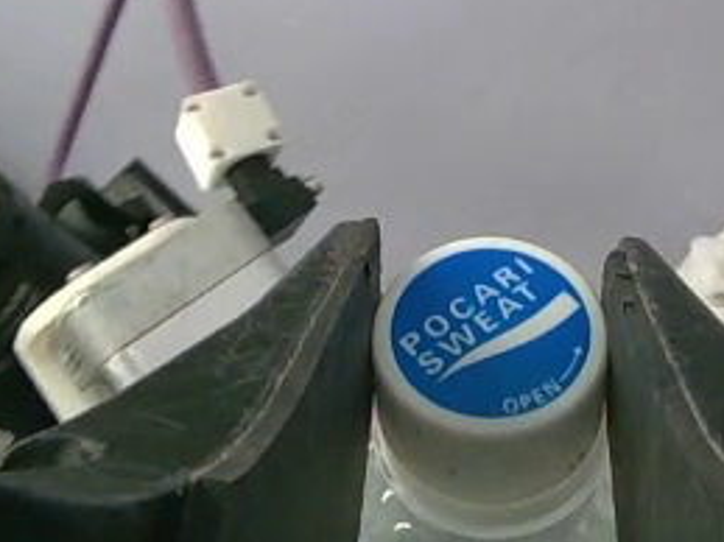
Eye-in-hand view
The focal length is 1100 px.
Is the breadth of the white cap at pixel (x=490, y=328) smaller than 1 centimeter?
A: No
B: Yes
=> A
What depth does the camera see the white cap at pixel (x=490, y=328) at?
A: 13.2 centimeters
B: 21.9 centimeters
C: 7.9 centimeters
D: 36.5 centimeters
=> A
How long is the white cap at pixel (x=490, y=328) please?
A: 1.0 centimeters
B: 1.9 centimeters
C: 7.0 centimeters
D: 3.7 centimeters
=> D
